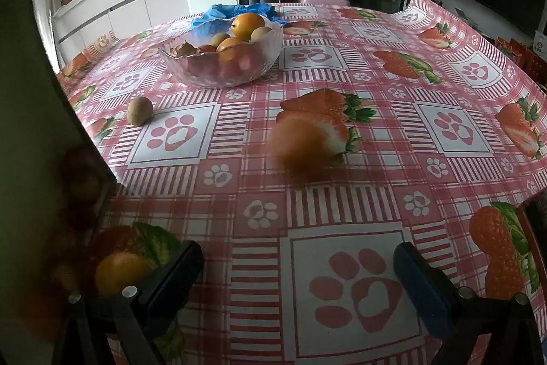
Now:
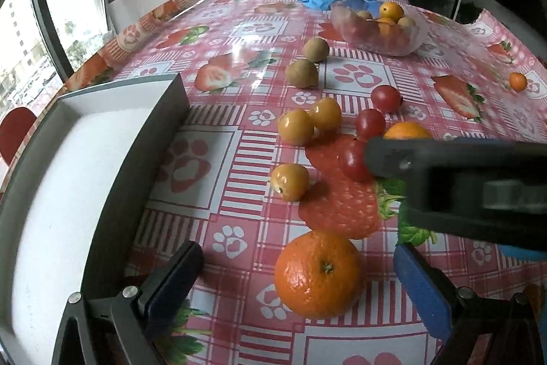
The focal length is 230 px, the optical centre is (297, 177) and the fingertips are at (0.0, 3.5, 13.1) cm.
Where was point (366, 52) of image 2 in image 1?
[205, 90]
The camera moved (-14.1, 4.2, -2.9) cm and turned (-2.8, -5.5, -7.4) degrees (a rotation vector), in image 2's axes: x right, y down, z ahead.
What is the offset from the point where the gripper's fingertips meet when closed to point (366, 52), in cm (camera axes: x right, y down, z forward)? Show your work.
Match in image 1: (205, 90)
Lens distortion: too large to triangulate
Depth ≈ 23.5 cm
Right of the camera ≈ 8.2 cm
Down from the camera ≈ -14.8 cm
Offset = (right, down, depth) - fingertips = (8.2, -14.8, 23.5) - (0.0, 3.5, 13.1) = (8.2, -18.3, 10.4) cm
Is that point where the fingertips would close? no
